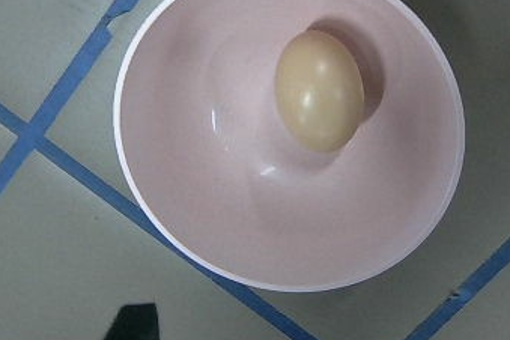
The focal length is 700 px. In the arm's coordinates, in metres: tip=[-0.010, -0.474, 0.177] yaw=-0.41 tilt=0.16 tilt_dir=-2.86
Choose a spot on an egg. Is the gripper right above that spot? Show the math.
Egg: at (319, 95)
Where the gripper would land: (387, 105)
Gap right in the picture ≈ -0.031 m
Gap up in the picture ≈ 0.011 m
Picture right, in the arm's axes = (cos(yaw), sin(yaw)) = (cos(-0.41), sin(-0.41)) = (0.917, -0.399)
Picture up, in the arm's axes = (-sin(yaw), cos(yaw)) = (0.399, 0.917)
Move = gap right × picture right + gap up × picture up = -0.031 × (0.917, -0.399) + 0.011 × (0.399, 0.917) = (-0.024, 0.022) m
Goal = tip + move = (-0.010, -0.474) + (-0.024, 0.022) = (-0.034, -0.452) m
Length of the move = √((-0.024)² + 0.022²) = 0.033 m
Lined up (within 0.02 m)? 0.033 ≥ 0.02, so no
